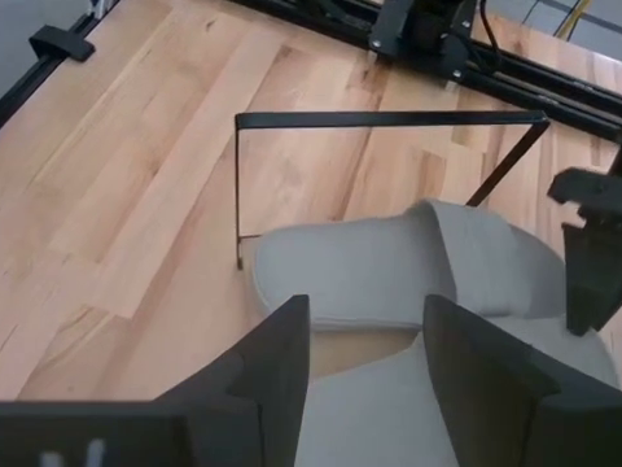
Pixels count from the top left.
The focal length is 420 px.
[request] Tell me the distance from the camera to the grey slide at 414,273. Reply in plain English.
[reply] About 0.314 m.
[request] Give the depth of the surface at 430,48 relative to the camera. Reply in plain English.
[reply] 0.517 m or so.
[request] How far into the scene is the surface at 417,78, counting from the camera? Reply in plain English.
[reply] I'd say 0.530 m.
